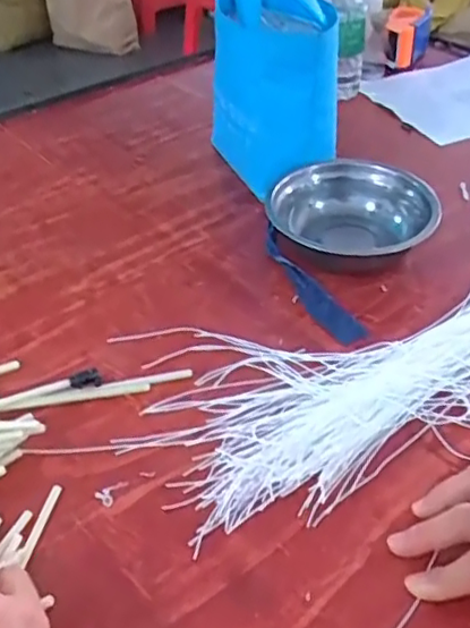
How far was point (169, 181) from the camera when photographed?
29.71 inches

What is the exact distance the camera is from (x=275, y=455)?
0.461 metres

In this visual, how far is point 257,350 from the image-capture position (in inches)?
21.72

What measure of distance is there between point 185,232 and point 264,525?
338 millimetres

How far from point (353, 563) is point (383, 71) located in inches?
30.85

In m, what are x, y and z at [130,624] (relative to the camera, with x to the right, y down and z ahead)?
(-0.060, 0.177, 0.395)

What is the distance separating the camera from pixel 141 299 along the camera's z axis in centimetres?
60.7

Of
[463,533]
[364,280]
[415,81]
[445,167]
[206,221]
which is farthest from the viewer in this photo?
[415,81]

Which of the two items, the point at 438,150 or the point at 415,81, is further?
the point at 415,81

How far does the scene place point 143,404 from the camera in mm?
515

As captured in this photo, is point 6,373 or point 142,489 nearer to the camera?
point 142,489

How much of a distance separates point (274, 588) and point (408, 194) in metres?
0.417

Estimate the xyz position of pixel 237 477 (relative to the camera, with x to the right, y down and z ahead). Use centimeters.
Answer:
(0.2, 10.9, 45.2)

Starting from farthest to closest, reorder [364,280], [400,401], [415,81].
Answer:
[415,81]
[364,280]
[400,401]

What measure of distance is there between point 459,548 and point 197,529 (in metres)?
0.161

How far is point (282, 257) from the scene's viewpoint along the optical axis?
0.631 meters

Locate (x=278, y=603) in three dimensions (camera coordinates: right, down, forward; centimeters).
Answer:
(2.5, 16.9, 40.0)

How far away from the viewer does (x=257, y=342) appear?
55.9 cm

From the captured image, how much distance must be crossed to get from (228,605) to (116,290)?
1.018 ft

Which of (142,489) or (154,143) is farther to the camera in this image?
(154,143)

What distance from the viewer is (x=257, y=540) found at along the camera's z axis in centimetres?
42.8

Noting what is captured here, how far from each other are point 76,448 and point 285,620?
0.189m

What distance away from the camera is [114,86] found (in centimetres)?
98.4
